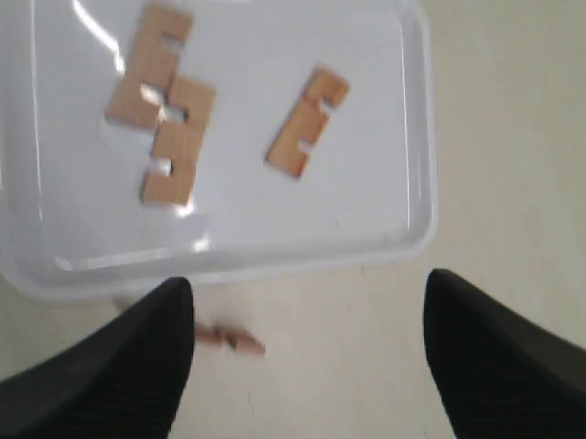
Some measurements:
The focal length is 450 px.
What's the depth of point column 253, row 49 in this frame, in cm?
Approximately 27.6 cm
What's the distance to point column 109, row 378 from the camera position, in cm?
Approximately 7.2 cm
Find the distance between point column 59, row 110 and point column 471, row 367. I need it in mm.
Approximately 224 mm
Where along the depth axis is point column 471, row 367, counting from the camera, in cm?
Approximately 9.4 cm
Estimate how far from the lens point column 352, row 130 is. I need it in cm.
Approximately 30.4 cm
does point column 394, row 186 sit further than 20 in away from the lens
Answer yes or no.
No
